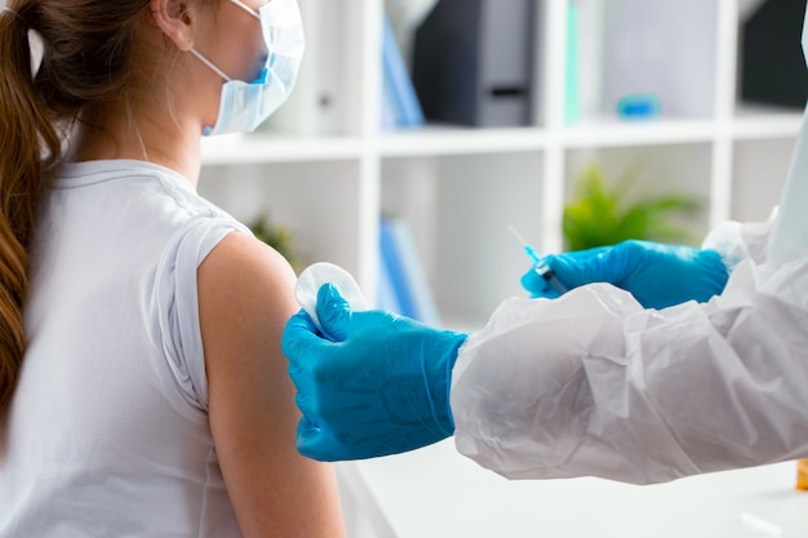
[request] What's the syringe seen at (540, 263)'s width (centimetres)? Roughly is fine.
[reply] 1 cm
